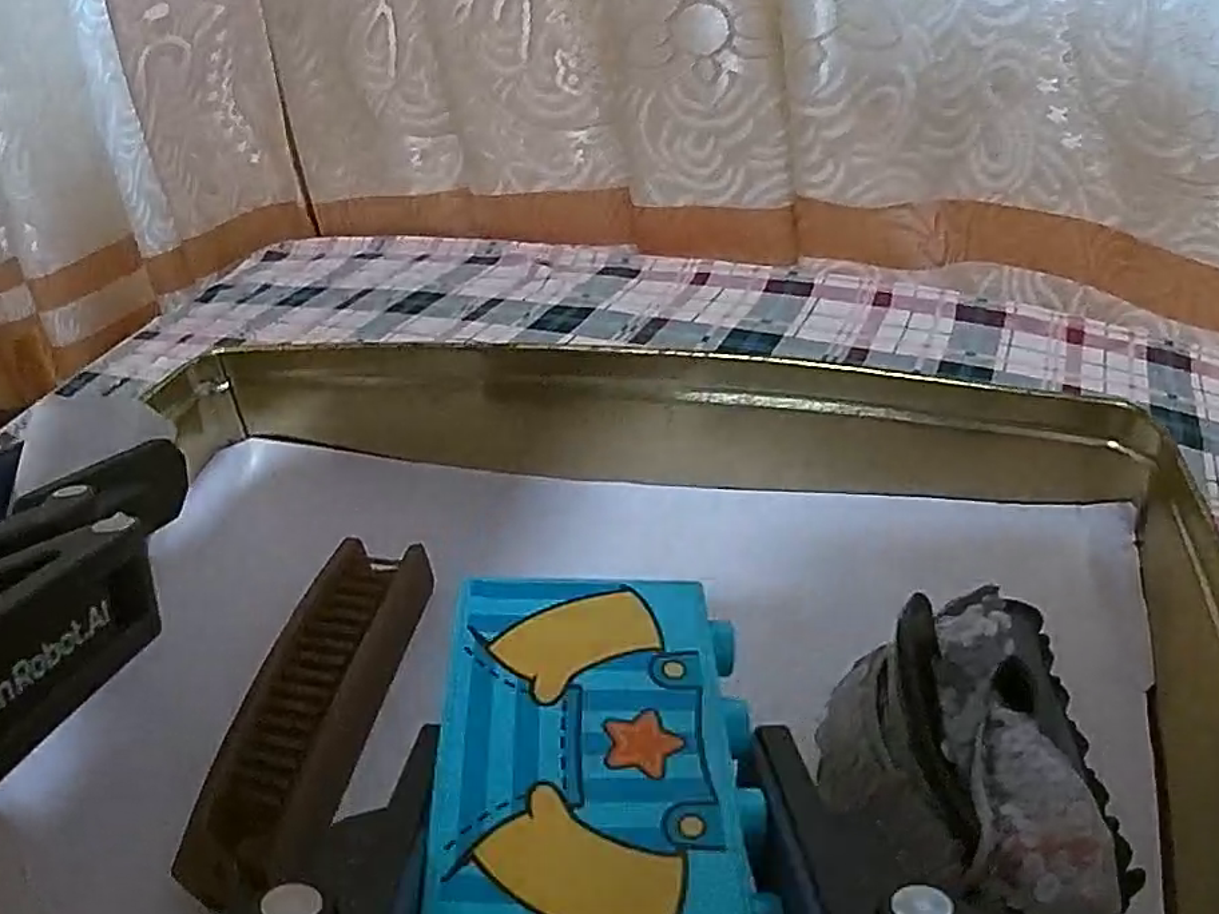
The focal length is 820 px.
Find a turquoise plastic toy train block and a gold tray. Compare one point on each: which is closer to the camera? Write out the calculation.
Turquoise plastic toy train block: at (592, 830), depth ≈ 9.4 cm
Gold tray: at (496, 408), depth ≈ 23.3 cm
Depths: 9.4 < 23.3
Closer: turquoise plastic toy train block
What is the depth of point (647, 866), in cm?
9.0
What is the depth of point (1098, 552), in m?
0.182
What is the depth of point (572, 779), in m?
0.099
